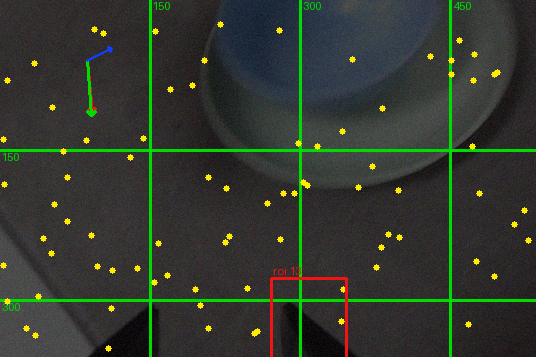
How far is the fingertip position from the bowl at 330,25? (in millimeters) 291 mm
